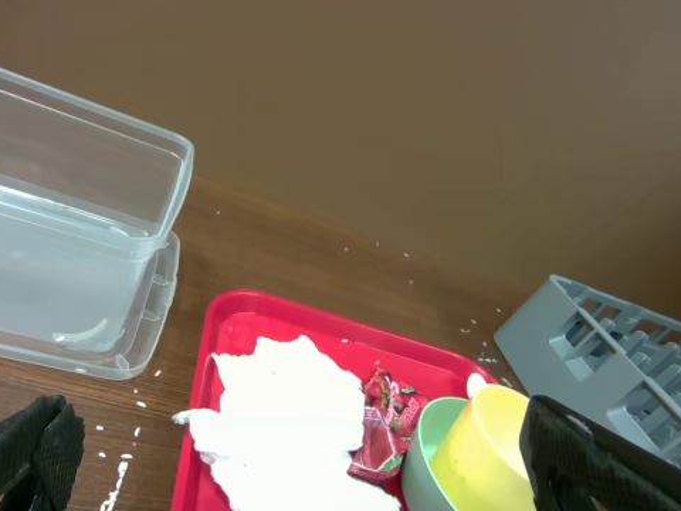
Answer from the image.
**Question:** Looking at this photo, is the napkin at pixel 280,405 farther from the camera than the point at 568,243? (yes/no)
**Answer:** No.

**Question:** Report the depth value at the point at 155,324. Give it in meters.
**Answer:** About 0.331 m.

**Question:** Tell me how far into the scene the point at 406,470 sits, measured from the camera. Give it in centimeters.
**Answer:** About 30.8 cm.

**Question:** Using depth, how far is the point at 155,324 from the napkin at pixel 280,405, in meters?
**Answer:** About 0.110 m.

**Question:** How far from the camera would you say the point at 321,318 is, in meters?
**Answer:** About 0.419 m.

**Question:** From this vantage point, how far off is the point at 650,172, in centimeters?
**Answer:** About 69.8 cm.

